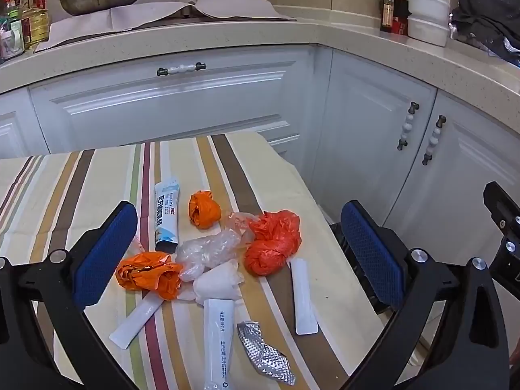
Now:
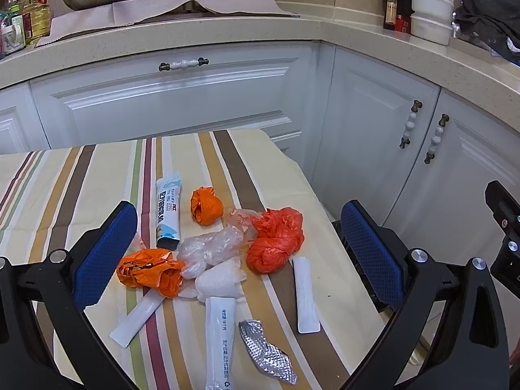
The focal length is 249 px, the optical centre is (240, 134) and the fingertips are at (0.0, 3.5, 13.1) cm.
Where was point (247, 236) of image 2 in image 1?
[244, 239]
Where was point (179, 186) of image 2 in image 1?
[177, 190]
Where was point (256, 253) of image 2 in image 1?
[254, 256]
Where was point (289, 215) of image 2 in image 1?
[287, 217]
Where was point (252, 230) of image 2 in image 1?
[249, 233]
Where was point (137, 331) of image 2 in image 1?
[136, 333]
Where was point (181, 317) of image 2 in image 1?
[180, 319]
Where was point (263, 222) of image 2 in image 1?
[260, 225]
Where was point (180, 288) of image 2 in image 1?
[179, 291]
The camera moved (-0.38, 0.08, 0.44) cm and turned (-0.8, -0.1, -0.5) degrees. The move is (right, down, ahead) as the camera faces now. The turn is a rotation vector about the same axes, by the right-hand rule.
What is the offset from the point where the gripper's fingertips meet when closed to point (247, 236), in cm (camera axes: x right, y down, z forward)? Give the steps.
Match in image 1: (244, 239)
Lens distortion: small
Corrected for the turn = (244, 239) rotated by (0.8, 0.1, 0.5) degrees = (244, 235)
Shift in x = 244 - 247 = -3 px, too small to triangulate
Depth by eye ≈ 26.4 cm
Right of the camera ≈ 0.8 cm
Down from the camera ≈ 11.5 cm
From the fingertips = (right, down, depth) - fingertips = (0.8, 11.5, 26.4) - (0.0, 3.5, 13.1) = (0.8, 8.0, 13.3) cm
Between the fingers? no
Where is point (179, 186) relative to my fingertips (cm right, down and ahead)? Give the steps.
Match in image 1: (177, 190)
Lens distortion: small
Corrected for the turn = (177, 190) rotated by (0.8, 0.1, 0.5) degrees = (177, 186)
Shift in x = 177 - 179 = -2 px, too small to triangulate
Depth by eye ≈ 34.5 cm
Right of the camera ≈ -8.7 cm
Down from the camera ≈ 7.4 cm
From the fingertips = (right, down, depth) - fingertips = (-8.7, 7.4, 34.5) - (0.0, 3.5, 13.1) = (-8.7, 3.9, 21.4) cm
Between the fingers? no
